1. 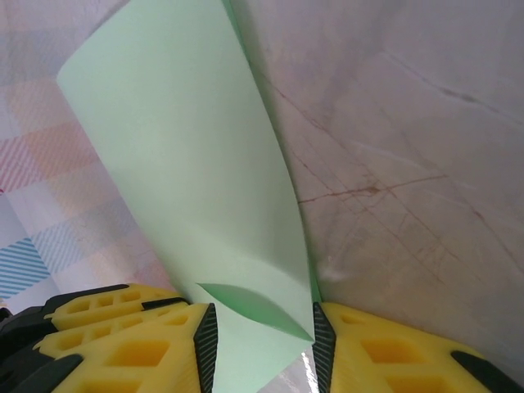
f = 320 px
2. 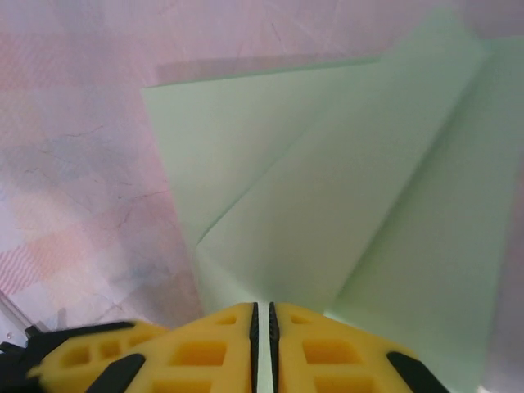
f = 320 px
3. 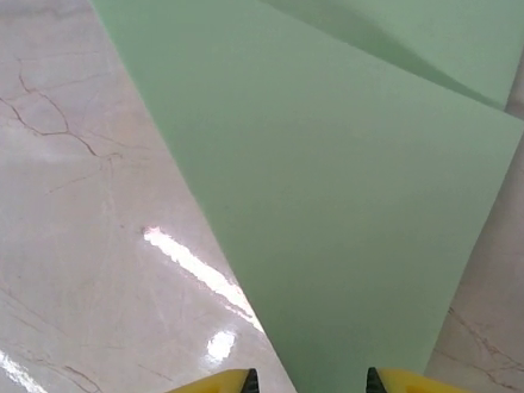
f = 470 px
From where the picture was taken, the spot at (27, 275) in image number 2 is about 33.8 cm away.
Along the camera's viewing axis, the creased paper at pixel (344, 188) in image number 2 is 7.8 cm out.
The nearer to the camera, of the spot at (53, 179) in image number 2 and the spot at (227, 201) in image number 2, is the spot at (227, 201) in image number 2.
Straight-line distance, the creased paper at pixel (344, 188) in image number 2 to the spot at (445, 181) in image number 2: 2.2 cm.
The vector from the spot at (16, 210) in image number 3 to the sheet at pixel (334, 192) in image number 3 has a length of 10.1 cm.
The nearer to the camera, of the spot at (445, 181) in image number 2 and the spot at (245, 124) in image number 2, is the spot at (445, 181) in image number 2.
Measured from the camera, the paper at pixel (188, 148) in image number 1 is 10.4 cm away.
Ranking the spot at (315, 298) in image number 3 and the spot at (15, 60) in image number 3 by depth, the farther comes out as the spot at (15, 60) in image number 3.
